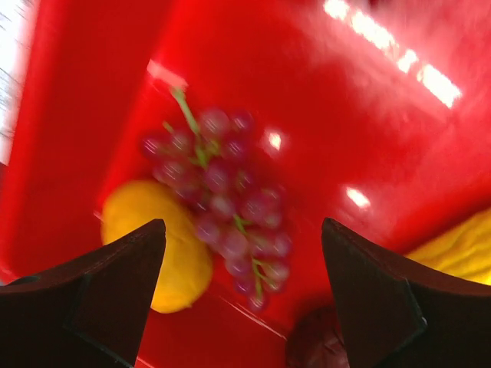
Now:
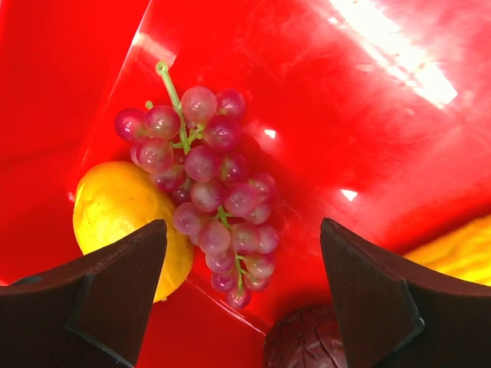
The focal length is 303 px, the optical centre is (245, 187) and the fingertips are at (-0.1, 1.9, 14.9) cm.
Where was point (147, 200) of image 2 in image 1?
[170, 213]
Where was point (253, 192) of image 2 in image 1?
[266, 200]
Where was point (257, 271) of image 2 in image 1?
[274, 275]
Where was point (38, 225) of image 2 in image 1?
[70, 239]
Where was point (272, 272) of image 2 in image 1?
[289, 275]
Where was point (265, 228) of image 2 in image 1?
[279, 232]
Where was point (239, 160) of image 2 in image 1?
[251, 172]
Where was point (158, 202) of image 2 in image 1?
[180, 213]
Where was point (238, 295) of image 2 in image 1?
[257, 299]
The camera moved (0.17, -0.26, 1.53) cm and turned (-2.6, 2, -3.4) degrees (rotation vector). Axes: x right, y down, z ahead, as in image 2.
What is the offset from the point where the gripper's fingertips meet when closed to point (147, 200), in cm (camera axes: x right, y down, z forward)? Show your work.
Same point in image 1: (170, 213)
Lens distortion: small
Corrected for the turn = (170, 213) rotated by (2.6, -2, 3.4) degrees = (158, 195)
Disparity in x = 158 - 147 = 11 px
Pixels from centre = 158 - 245 = -87 px
Depth = (focal length * move right - pixels from centre * move ahead) / disparity = (303 * 0.17 - (-87) * 1.53) / 11 = (51.51 - (-133.11)) / 11 = 184.62 / 11 = 16.8 cm
Right of the camera = (x - centre x) * depth / focal length = (147 - 245) * 16.8 / 303 = -5.4 cm
Down from the camera = (y - centre y) * depth / focal length = (200 - 187) * 16.8 / 303 = 0.7 cm
Offset = (right, down, depth) - fingertips = (-5.4, 0.7, 16.8) - (-0.1, 1.9, 14.9) = (-5.3, -1.2, 1.9) cm
Between the fingers? no
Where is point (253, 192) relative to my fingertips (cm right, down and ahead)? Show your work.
Same point in image 1: (266, 200)
Lens distortion: small
Corrected for the turn = (266, 200) rotated by (2.6, -2, 3.4) degrees = (255, 187)
Disparity in y = 187 - 192 = -5 px, too small to triangulate
Depth by eye ≈ 15.5 cm
Right of the camera = (x - centre x) * depth / focal length = (253 - 245) * 15.5 / 303 = 0.4 cm
Down from the camera = (y - centre y) * depth / focal length = (192 - 187) * 15.5 / 303 = 0.3 cm
Offset = (right, down, depth) - fingertips = (0.4, 0.3, 15.5) - (-0.1, 1.9, 14.9) = (0.5, -1.6, 0.6) cm
Between the fingers? no
